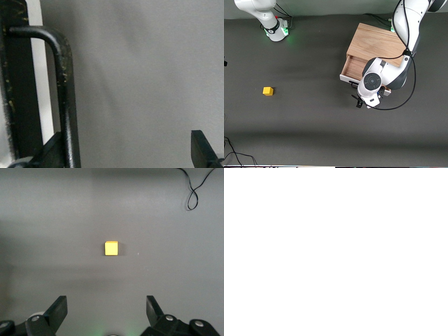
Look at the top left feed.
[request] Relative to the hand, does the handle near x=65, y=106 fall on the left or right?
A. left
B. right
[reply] A.
